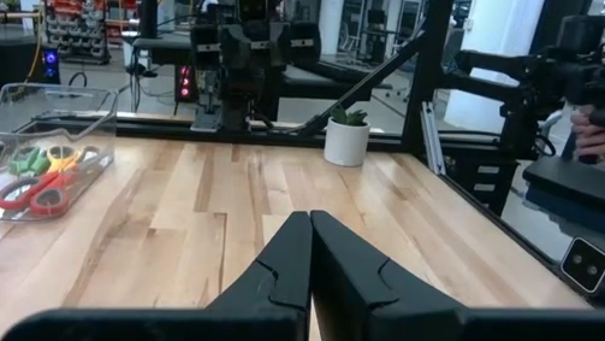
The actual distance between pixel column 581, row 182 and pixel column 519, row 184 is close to 11.8 centimeters.
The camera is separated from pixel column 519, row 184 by 86.7 centimeters.
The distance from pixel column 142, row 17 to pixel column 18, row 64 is 359.8 centimeters.
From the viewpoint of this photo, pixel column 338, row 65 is 123.0 centimeters away.
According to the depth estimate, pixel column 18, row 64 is 365.4 centimeters from the camera.
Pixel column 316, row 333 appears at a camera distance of 32.1 centimeters.
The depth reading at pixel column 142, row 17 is 105.3 centimeters.
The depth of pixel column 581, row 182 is 76.7 centimeters.
